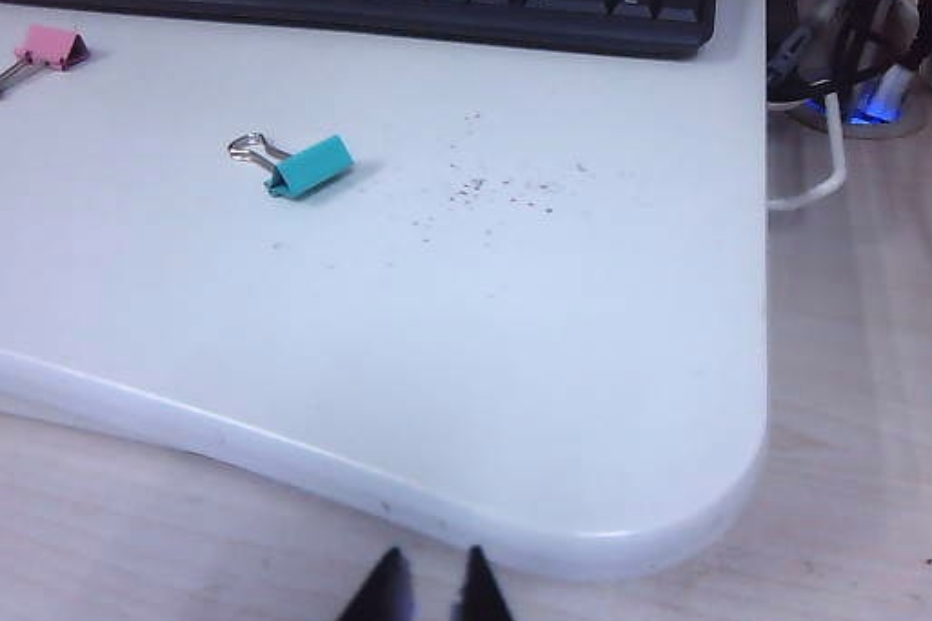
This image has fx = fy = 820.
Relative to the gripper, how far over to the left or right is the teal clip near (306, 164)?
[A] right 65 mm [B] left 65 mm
[B] left 65 mm

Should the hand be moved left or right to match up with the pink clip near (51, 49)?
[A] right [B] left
[B] left

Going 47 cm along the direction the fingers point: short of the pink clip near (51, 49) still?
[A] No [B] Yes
[A] No

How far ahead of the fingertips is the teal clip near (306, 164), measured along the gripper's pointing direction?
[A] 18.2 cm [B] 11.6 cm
[A] 18.2 cm

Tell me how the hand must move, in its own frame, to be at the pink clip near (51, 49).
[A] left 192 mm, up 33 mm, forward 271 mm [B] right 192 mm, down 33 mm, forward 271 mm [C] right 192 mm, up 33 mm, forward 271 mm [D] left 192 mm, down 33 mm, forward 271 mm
[D] left 192 mm, down 33 mm, forward 271 mm

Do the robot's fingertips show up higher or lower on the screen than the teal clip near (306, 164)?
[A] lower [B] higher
[A] lower

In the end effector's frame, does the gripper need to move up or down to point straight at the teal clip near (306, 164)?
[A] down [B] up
[A] down

